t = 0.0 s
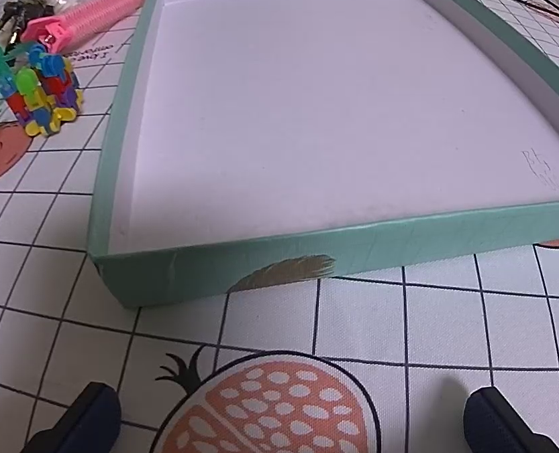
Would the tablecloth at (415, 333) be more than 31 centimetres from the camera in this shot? No
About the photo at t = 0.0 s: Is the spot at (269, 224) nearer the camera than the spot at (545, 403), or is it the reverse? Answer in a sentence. Comparing the spot at (269, 224) with the spot at (545, 403), the nearer to the camera is the spot at (545, 403).
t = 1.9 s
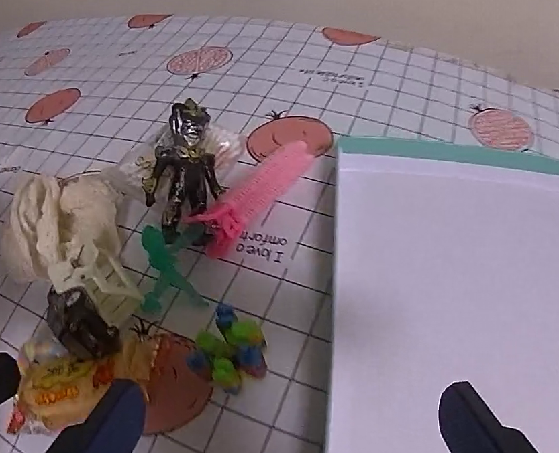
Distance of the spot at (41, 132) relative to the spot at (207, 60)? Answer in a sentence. The direct distance between the spot at (207, 60) and the spot at (41, 132) works out to 19.8 centimetres.
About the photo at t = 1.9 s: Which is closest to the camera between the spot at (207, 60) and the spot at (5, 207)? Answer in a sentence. Comparing how far the spot at (207, 60) and the spot at (5, 207) are from the camera, the nearer is the spot at (5, 207).
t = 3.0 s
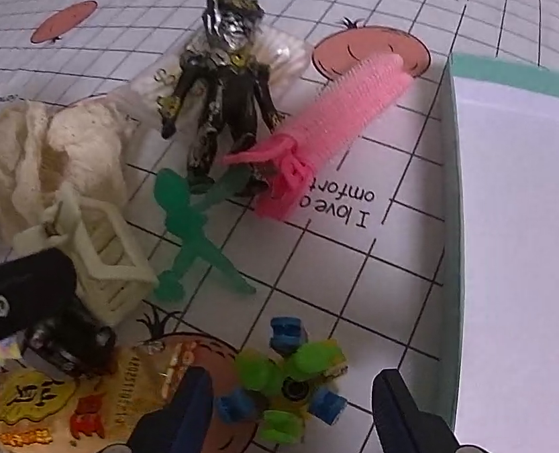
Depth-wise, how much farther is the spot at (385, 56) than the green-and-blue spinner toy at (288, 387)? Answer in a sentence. The camera's distance to the spot at (385, 56) is greater than its distance to the green-and-blue spinner toy at (288, 387) by 7.8 centimetres.
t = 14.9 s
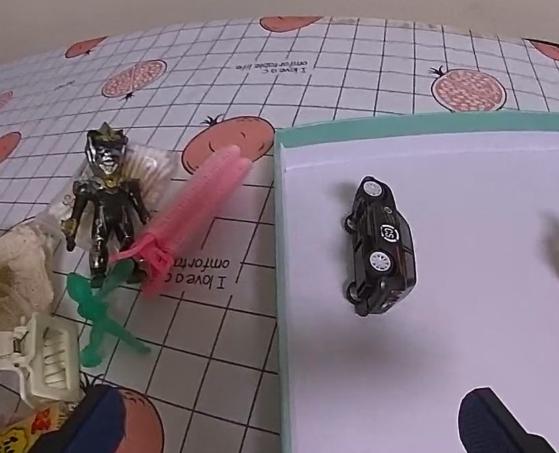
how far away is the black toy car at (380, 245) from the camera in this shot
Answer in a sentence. Relative to the camera, the black toy car at (380, 245) sits at a depth of 18.6 centimetres.
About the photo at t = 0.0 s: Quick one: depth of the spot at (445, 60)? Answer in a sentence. The distance between the lens and the spot at (445, 60) is 23.3 centimetres.
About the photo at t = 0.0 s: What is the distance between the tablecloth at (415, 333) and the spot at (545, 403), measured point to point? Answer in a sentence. A straight line from the tablecloth at (415, 333) to the spot at (545, 403) would be 5.2 centimetres long.
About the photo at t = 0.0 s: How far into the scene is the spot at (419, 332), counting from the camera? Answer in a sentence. The camera is separated from the spot at (419, 332) by 12.3 centimetres.
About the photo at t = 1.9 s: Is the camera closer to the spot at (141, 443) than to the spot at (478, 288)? Yes
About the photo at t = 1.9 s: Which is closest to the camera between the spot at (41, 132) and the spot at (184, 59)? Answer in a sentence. Of the spot at (41, 132) and the spot at (184, 59), nearest the camera position is the spot at (41, 132).
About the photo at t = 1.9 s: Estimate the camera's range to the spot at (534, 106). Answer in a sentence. Looking through the camera, the spot at (534, 106) is about 36.6 centimetres away.
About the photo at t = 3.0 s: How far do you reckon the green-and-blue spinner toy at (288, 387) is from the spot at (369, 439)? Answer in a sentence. Taking depth into account, the green-and-blue spinner toy at (288, 387) and the spot at (369, 439) are 4.8 centimetres apart.
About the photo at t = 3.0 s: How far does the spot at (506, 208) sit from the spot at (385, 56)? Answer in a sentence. The vector from the spot at (385, 56) to the spot at (506, 208) has a length of 9.4 centimetres.
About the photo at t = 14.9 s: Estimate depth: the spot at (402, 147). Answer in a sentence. The distance from the camera to the spot at (402, 147) is 25.9 centimetres.
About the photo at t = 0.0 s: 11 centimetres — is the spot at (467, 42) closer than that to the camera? No
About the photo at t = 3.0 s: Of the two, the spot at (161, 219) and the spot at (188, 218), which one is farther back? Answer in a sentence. Comparing the spot at (161, 219) with the spot at (188, 218), the object at greater depth is the spot at (161, 219).
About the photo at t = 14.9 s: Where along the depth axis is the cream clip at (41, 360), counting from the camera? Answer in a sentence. The distance between the camera and the cream clip at (41, 360) comes out to 18.3 centimetres.
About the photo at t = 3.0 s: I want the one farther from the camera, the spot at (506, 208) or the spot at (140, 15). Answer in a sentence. Looking at the spot at (506, 208) and the spot at (140, 15), the one further back is the spot at (140, 15).
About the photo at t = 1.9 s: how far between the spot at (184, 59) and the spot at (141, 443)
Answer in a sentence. The actual distance between the spot at (184, 59) and the spot at (141, 443) is close to 39.8 centimetres.
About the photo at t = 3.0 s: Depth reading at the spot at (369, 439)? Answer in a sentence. From the lens, the spot at (369, 439) is about 13.3 centimetres away.
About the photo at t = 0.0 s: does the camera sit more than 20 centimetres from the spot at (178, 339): No
